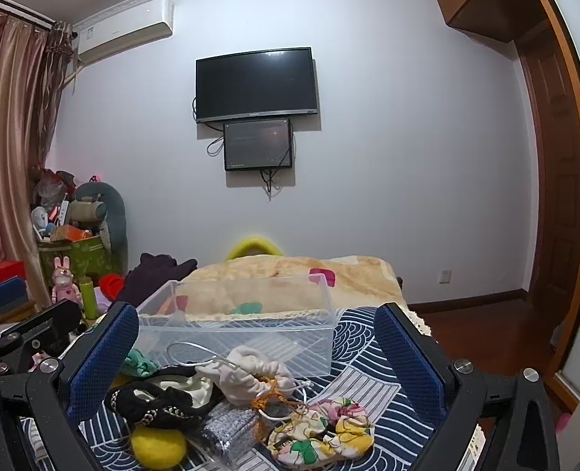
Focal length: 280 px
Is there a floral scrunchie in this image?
Yep.
